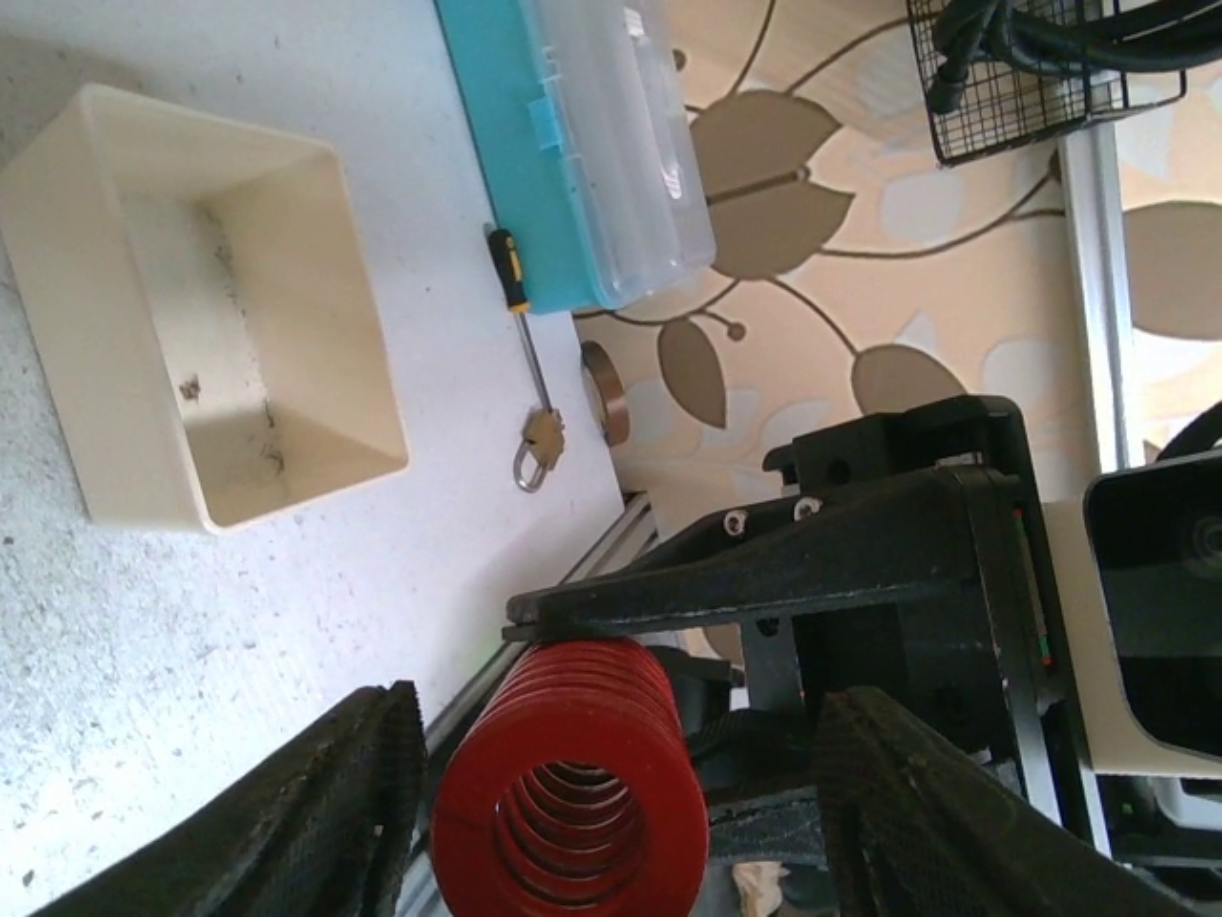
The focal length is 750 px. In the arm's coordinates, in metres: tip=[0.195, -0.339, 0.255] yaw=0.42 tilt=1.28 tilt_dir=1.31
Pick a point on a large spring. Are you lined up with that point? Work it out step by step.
Large spring: pixel (569, 784)
Where the gripper would land if it went straight down: left of the picture
Offset right in the picture ≈ 0.003 m
Offset up in the picture ≈ -0.007 m
Picture right, in the arm's axes = (cos(yaw), sin(yaw)) = (cos(0.42), sin(0.42)) = (0.913, 0.408)
Picture up, in the arm's axes = (-sin(yaw), cos(yaw)) = (-0.408, 0.913)
Move = offset right × picture right + offset up × picture up = 0.003 × (0.913, 0.408) + (-0.007) × (-0.408, 0.913) = (0.006, -0.005) m
Goal = tip + move = (0.195, -0.339) + (0.006, -0.005) = (0.201, -0.344) m
Distance to move = √(0.006² + (-0.005)²) = 0.008 m
Lined up (within 0.02 m)? 0.008 < 0.02, so yes
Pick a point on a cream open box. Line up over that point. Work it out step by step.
Cream open box: pixel (201, 363)
Where the gripper would land if it went straight down: left of the picture
Offset right in the picture ≈ 0.078 m
Offset up in the picture ≈ 0.161 m
Picture right, in the arm's axes = (cos(yaw), sin(yaw)) = (cos(0.42), sin(0.42)) = (0.913, 0.408)
Picture up, in the arm's axes = (-sin(yaw), cos(yaw)) = (-0.408, 0.913)
Move = offset right × picture right + offset up × picture up = 0.078 × (0.913, 0.408) + 0.161 × (-0.408, 0.913) = (0.006, 0.179) m
Goal = tip + move = (0.195, -0.339) + (0.006, 0.179) = (0.201, -0.160) m
Distance to move = √(0.006² + 0.179²) = 0.179 m
Lined up before the move (within 0.02 m)? 0.179 ≥ 0.02, so no
